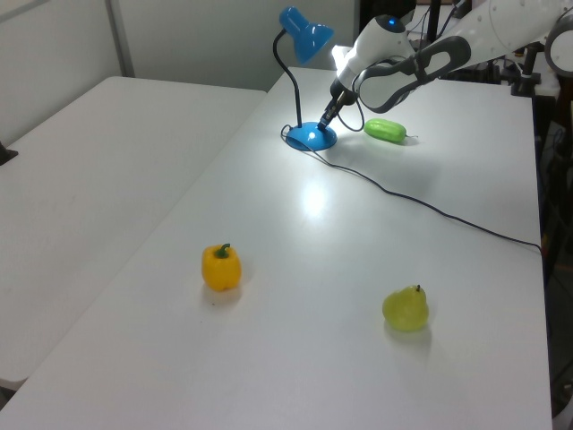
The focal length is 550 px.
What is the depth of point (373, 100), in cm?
116.8
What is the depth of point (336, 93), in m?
1.342
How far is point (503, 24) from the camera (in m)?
0.994
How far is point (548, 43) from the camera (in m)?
0.925
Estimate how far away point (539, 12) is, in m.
0.954
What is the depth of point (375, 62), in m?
1.231
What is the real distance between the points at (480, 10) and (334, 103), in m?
0.427
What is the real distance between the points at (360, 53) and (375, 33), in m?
0.060
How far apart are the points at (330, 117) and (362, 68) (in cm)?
16.2
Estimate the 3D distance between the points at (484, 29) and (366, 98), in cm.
27.1
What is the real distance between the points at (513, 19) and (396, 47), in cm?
27.3
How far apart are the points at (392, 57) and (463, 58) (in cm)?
20.2
